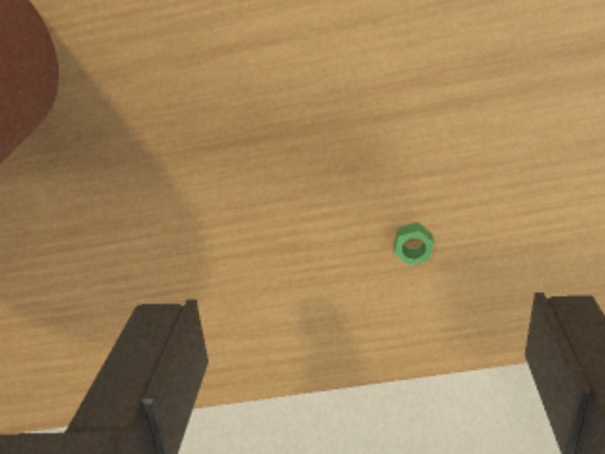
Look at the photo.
Prompt: Report the depth value at pixel (349, 194). Report lengths in mm. Reply in plain English.
Response: The camera is 194 millimeters from pixel (349, 194).

Prompt: How far back from the lens is pixel (433, 211)? Report lengths in mm. Reply in plain English.
Response: 193 millimeters or so.

Prompt: How much farther into the scene does pixel (306, 295) lie than pixel (158, 84)? Report lengths in mm. Reply in plain English.
Response: About 35 millimeters.

Prompt: How far from the camera would you say the nut at (414, 253) is? Report lengths in mm. Reply in plain English.
Response: Its depth is about 198 millimeters.

Prompt: Distance, the nut at (414, 253) to pixel (349, 194)? Report lengths in mm. Reply in plain English.
Response: 32 millimeters or so.

Prompt: How far away does pixel (429, 447) sit from the point where this was shot? Report lengths in mm. Reply in plain English.
Response: Around 1257 millimeters.

Prompt: Distance, pixel (190, 151) to pixel (158, 84)? Report lengths in mm. Reply in plain English.
Response: Straight line: 24 millimeters.

